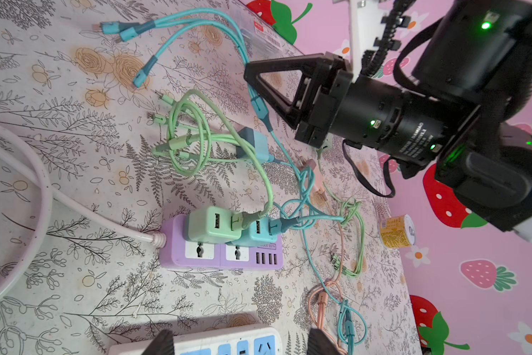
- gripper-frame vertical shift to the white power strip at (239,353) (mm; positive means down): 157
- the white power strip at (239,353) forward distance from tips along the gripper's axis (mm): 99
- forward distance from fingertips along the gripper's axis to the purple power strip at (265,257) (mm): 183
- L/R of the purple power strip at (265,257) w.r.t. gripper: right
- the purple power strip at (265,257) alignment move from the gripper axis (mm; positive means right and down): [32, 105]
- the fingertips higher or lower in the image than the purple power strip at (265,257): lower
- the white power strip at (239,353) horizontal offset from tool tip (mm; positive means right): -1
